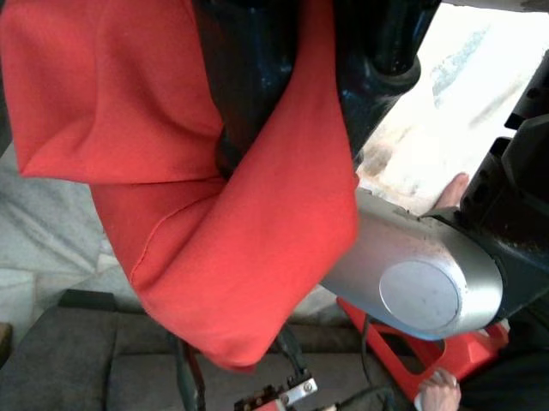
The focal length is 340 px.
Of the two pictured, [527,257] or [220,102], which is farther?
[527,257]

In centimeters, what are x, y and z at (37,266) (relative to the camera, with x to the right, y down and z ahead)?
(-62.3, 16.5, 88.2)

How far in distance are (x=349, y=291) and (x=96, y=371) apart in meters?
0.745

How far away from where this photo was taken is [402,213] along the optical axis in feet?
0.900

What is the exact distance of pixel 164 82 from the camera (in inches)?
3.63

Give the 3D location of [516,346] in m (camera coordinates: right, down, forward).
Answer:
(0.669, 0.396, 0.937)

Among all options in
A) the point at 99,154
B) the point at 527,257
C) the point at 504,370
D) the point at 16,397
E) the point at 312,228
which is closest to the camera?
the point at 312,228

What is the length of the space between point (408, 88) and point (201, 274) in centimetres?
5.7

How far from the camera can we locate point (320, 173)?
60mm

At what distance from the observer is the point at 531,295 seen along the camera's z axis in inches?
9.07

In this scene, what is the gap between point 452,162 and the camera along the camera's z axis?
108.5 cm

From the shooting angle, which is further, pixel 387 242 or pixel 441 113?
pixel 441 113

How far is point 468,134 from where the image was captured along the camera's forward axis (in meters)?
1.038

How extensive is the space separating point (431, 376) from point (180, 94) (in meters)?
0.950

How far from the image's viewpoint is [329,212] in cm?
6.5

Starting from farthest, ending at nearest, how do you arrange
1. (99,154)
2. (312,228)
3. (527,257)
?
(527,257) → (99,154) → (312,228)

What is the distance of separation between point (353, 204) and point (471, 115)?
44.18 inches

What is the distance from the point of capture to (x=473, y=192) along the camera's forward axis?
255 mm

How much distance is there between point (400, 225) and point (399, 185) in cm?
86.7

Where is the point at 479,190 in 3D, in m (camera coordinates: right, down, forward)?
(0.151, -0.010, 0.250)

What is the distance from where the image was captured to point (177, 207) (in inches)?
3.34

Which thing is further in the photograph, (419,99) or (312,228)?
(419,99)
